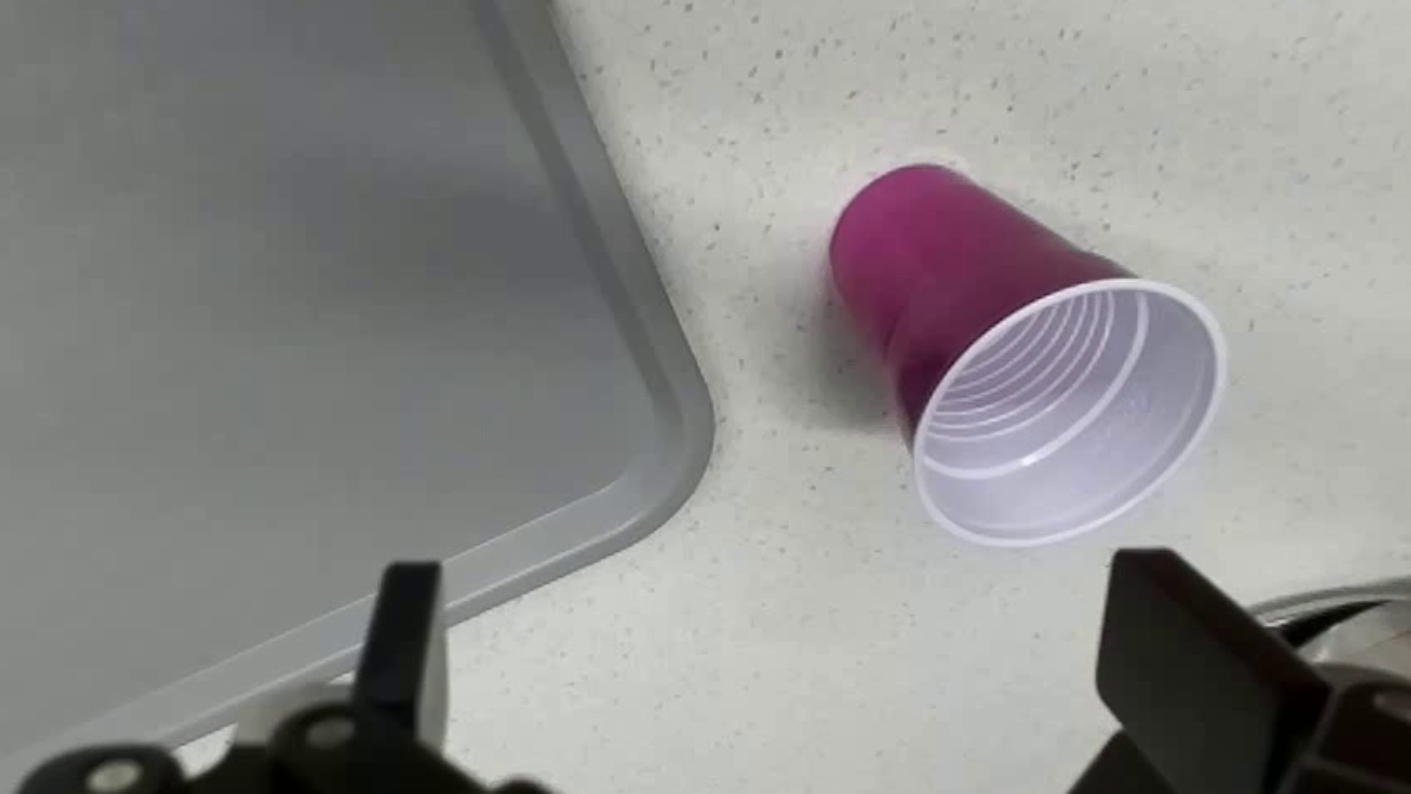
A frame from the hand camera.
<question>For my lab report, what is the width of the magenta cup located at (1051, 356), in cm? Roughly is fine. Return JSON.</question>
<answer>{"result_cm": 12}</answer>
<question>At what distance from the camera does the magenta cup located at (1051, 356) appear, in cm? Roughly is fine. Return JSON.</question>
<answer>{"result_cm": 40}</answer>
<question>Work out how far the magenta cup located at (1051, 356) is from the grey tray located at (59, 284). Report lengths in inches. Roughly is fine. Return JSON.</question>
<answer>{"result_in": 13}</answer>
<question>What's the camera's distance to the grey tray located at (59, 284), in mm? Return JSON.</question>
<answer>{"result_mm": 393}</answer>
